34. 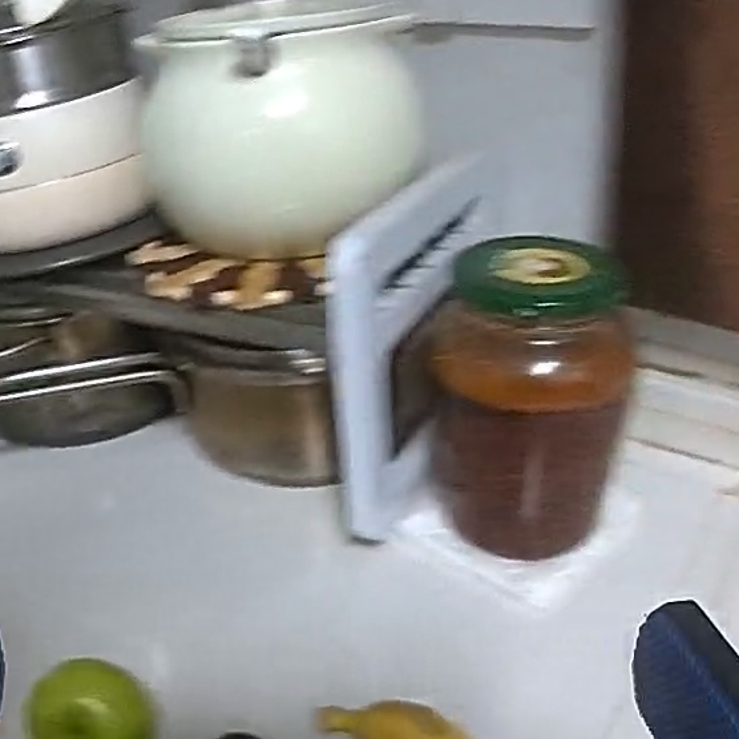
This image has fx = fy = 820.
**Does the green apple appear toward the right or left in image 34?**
Left.

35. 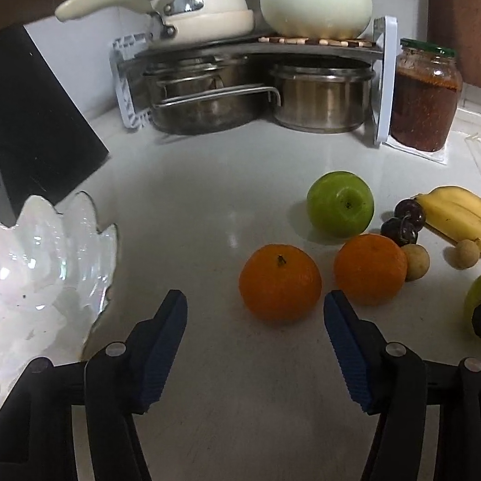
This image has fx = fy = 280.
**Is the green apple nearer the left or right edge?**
Right.

